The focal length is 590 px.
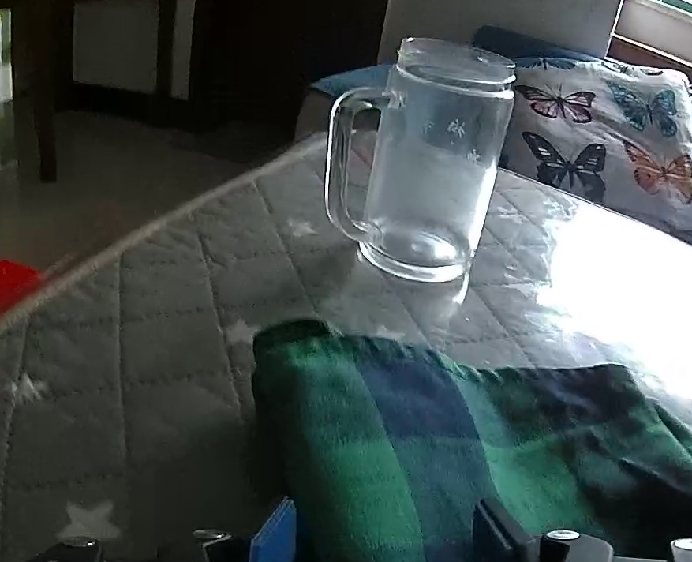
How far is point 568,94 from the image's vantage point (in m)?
1.49

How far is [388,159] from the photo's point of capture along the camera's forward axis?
36.0 centimetres

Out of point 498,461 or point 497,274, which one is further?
point 497,274

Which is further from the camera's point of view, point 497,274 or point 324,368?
point 497,274

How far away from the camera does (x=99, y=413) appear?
24.7 centimetres

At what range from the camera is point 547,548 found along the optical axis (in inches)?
3.94

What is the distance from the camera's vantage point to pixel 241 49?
8.506ft

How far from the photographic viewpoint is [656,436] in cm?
23.1

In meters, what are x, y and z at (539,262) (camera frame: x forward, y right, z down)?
(0.437, 0.148, -0.017)

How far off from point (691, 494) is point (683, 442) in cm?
4.3

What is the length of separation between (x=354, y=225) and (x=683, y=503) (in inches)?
10.42

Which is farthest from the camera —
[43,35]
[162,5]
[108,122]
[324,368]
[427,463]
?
[108,122]

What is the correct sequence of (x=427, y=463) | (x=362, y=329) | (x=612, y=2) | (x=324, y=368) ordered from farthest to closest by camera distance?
1. (x=612, y=2)
2. (x=362, y=329)
3. (x=324, y=368)
4. (x=427, y=463)

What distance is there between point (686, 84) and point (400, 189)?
1536 millimetres

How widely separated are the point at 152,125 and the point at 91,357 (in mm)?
2685

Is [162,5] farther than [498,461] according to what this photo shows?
Yes

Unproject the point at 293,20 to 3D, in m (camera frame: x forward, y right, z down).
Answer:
(2.422, -0.244, -1.157)

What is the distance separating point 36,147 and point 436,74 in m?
2.63

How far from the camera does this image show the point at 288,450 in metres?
0.20

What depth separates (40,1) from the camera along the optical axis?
185.5 centimetres

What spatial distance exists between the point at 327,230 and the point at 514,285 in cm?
13.9

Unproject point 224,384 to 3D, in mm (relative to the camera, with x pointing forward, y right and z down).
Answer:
(277, -59, 49)

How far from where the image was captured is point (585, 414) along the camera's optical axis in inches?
9.41
